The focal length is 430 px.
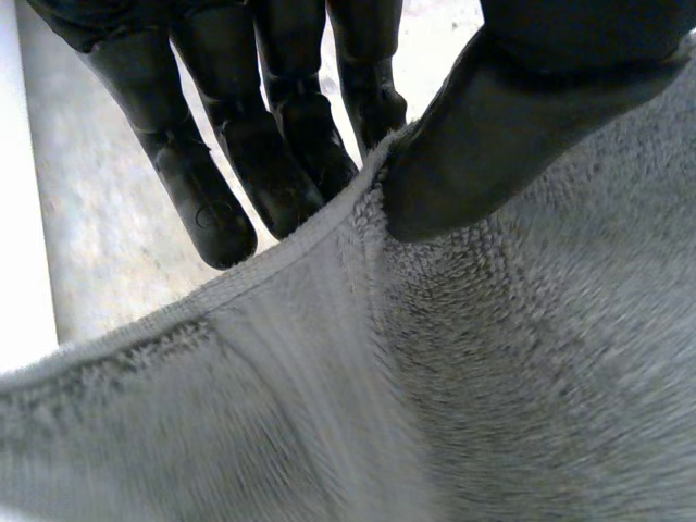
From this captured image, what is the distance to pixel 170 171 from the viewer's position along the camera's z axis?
0.12 meters

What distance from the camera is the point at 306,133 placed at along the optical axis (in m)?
0.14

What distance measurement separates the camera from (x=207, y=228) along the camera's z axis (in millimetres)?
116

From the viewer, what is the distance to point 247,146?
0.13m
